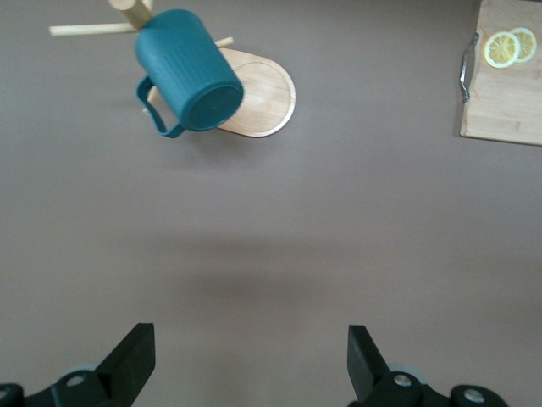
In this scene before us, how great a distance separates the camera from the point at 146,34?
324 mm

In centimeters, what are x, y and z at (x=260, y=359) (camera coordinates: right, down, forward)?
(-2.6, 30.1, 64.4)

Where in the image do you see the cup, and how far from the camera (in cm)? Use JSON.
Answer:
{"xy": [187, 73], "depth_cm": 31.3}

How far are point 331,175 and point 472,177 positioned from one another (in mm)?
269

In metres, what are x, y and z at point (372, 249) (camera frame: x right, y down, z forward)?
(0.188, 0.081, 0.625)

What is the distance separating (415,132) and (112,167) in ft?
1.819

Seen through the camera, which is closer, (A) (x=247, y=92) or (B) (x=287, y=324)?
(A) (x=247, y=92)

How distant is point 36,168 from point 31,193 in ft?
0.155

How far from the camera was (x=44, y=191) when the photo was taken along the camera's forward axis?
1.922ft

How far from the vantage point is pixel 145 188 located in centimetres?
59.3

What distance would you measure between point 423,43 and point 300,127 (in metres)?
0.265

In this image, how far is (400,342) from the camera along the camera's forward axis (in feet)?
2.138

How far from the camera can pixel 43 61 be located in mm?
560

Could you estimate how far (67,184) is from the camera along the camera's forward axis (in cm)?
58.6

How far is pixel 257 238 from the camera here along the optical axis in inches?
24.15

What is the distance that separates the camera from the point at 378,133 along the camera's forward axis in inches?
23.56

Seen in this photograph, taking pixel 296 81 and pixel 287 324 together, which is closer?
pixel 296 81
